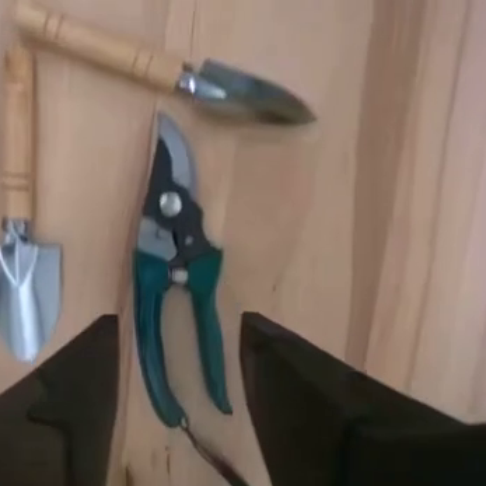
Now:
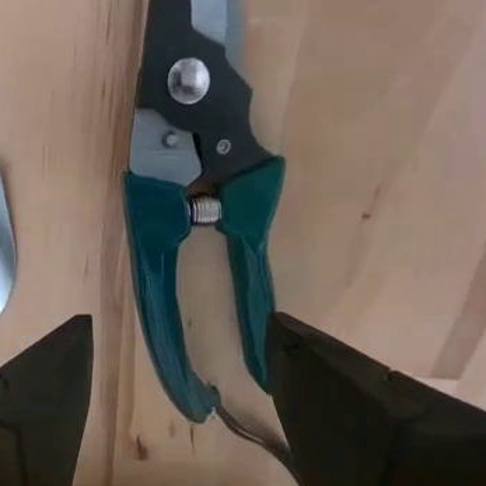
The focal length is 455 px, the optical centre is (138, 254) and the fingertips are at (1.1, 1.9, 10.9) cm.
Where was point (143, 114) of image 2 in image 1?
[145, 218]
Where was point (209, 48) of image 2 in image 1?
[181, 189]
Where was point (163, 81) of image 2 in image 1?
[157, 202]
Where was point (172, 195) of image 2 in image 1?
[161, 262]
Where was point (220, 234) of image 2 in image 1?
[188, 292]
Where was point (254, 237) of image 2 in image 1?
[207, 292]
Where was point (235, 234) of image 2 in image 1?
[197, 291]
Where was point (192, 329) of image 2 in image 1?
[169, 365]
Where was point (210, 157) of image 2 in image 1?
[182, 245]
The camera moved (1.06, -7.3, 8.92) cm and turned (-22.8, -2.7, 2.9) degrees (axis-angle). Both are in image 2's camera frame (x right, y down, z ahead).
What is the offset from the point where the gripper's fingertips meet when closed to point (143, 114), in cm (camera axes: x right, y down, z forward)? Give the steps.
In image 1: (145, 218)
Lens distortion: small
Corrected for the turn = (145, 218) rotated by (22.8, 2.7, -2.9) degrees = (162, 18)
Shift in y = 18 - 114 = -96 px
Pixels from centre = 18 - 254 = -236 px
Depth = (focal length * move down - pixels from centre * move ahead) / shift = (455 * (-7.3) - (-236) * 8.92) / (-96) = (-3321.5 - (-2105.12)) / (-96) = -1216.38 / (-96) = 12.7 cm
Right of the camera = (x - centre x) * depth / focal length = (143 - 138) * 12.7 / 455 = 0.1 cm
Down from the camera = (y - centre y) * depth / focal length = (114 - 254) * 12.7 / 455 = -3.9 cm
Offset = (right, down, depth) - fingertips = (0.1, -3.9, 12.7) - (1.1, 1.9, 10.9) = (-1.0, -5.8, 1.8) cm
Would the fingertips close on that exact spot? no
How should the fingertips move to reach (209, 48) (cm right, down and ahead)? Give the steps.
In image 1: (181, 189)
Lens distortion: small
Corrected for the turn = (181, 189) rotated by (22.8, 2.7, -2.9) degrees = (202, -23)
Shift in y = -23 - 48 = -71 px
Pixels from centre = -23 - 254 = -277 px
Depth = (focal length * move down - pixels from centre * move ahead) / shift = (455 * (-7.3) - (-277) * 8.92) / (-71) = (-3321.5 - (-2470.84)) / (-71) = -850.66 / (-71) = 12.0 cm
Right of the camera = (x - centre x) * depth / focal length = (209 - 138) * 12.0 / 455 = 1.9 cm
Down from the camera = (y - centre y) * depth / focal length = (48 - 254) * 12.0 / 455 = -5.4 cm
Offset = (right, down, depth) - fingertips = (1.9, -5.4, 12.0) - (1.1, 1.9, 10.9) = (0.8, -7.3, 1.1) cm
Would the fingertips close on that exact spot? no
